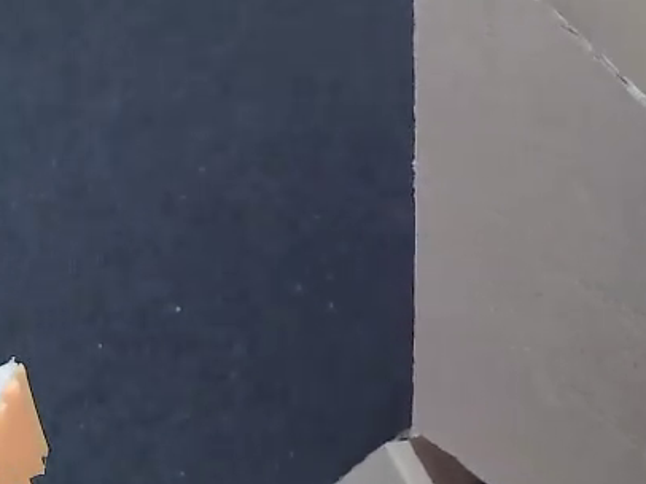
Q1. Calculate the distance from the spot at (182, 136) to the spot at (360, 311). (Unit: centimeters)
A1. 8.8 cm

Q2. At what distance from the camera does the spot at (284, 290) appear? (Unit: centimeters)
A2. 29.5 cm

Q3. What's the z-distance of the spot at (191, 160) from the camera? (Unit: centimeters)
A3. 30.5 cm

Q4. Report the depth value at the spot at (360, 311). (Unit: centimeters)
A4. 29.8 cm

Q5. How far into the scene is the spot at (249, 276), counting from the camera? (Unit: centimeters)
A5. 29.5 cm

